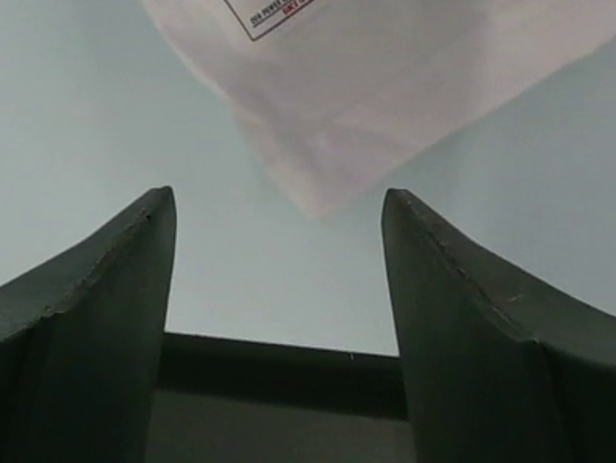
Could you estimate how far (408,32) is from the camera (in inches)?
6.94

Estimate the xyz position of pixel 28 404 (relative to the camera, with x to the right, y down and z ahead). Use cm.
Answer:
(-3.4, 2.1, 7.3)

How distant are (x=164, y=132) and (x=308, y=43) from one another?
6.1 cm

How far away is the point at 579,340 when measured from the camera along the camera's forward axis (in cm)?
7.1

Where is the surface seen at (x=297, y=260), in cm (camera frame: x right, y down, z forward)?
(-0.4, 1.0, 22.5)

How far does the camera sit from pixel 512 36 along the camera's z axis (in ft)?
0.57

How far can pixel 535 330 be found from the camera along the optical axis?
0.242ft

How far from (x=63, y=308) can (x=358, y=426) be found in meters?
0.19

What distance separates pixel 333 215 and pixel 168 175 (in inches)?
2.43

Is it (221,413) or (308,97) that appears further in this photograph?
(221,413)

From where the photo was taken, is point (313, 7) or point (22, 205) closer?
point (313, 7)

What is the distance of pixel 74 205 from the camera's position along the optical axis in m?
0.23

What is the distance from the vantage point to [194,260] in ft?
0.77

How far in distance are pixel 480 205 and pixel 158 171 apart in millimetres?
112

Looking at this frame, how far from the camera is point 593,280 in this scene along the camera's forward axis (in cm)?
20.3

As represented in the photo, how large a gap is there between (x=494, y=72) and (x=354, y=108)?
0.04 m

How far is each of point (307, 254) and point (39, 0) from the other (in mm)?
126

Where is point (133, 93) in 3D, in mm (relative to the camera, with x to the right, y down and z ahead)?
(-60, -47, 205)

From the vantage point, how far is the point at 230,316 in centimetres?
24.5

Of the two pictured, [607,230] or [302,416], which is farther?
[302,416]

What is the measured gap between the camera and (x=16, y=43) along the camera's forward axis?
20.5 centimetres
